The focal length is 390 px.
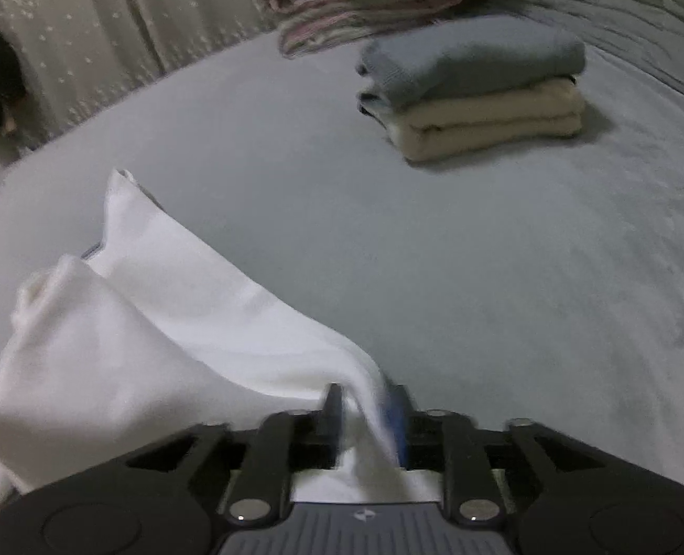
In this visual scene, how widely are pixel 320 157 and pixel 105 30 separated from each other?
2.39 meters

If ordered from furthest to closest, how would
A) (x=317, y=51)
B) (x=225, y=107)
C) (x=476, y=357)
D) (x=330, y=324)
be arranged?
(x=317, y=51)
(x=225, y=107)
(x=330, y=324)
(x=476, y=357)

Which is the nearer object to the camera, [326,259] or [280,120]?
[326,259]

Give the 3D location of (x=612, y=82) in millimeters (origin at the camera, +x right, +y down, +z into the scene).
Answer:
(330, -253, 355)

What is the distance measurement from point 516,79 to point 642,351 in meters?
0.24

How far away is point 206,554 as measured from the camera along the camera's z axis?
0.142ft

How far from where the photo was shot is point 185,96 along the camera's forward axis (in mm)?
802

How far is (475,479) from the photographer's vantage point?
61 mm

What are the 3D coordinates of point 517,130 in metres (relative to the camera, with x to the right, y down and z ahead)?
(0.155, -0.136, 0.311)

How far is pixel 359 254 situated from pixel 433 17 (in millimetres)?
735

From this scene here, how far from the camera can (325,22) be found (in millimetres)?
746

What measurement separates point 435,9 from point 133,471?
0.92 meters

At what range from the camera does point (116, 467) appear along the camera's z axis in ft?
0.20

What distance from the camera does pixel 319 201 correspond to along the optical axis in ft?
1.08

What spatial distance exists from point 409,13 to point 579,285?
77.4 cm

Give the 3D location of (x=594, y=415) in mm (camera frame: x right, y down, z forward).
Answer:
(119, 64, 149)

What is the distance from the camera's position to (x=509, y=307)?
8.17 inches

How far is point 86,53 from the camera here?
1.74m

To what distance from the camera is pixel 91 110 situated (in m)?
2.00

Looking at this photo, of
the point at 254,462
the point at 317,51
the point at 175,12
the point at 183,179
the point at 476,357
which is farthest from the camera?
the point at 175,12

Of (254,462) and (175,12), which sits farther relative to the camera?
(175,12)

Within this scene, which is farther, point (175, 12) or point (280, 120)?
point (175, 12)

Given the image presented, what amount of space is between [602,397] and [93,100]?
9.139ft
